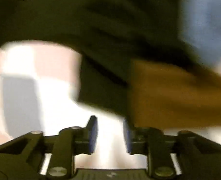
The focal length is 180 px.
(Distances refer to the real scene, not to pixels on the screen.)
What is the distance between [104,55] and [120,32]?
0.039m

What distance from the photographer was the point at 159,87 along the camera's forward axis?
8.78 inches

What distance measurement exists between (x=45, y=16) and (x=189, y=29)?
0.946ft

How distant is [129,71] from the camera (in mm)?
236

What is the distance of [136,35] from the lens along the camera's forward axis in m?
0.232

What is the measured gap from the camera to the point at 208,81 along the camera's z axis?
0.221 meters

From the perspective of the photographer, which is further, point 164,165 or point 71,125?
point 71,125

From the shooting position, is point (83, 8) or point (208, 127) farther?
point (83, 8)

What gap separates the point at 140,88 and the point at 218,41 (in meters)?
0.114

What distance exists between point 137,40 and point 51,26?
0.180 meters

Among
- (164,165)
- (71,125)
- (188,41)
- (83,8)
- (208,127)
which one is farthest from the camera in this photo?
(83,8)

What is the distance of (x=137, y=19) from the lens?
0.757 ft

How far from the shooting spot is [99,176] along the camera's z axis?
61mm

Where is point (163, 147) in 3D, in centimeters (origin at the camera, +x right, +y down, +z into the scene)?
(2.5, 2.8, 8.1)

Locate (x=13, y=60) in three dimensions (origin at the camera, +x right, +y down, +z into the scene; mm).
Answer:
(-200, -57, 328)

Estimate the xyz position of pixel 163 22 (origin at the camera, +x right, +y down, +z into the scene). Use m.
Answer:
(0.064, -0.082, 0.203)

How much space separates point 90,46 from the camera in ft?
0.890

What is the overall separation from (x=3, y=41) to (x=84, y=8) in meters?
0.214

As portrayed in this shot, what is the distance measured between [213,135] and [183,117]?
0.055 m

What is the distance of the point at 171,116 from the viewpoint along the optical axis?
227 millimetres

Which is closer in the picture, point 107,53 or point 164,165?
point 164,165

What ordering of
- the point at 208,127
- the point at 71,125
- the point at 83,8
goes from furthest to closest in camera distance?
the point at 83,8 → the point at 71,125 → the point at 208,127

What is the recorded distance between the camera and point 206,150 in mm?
76
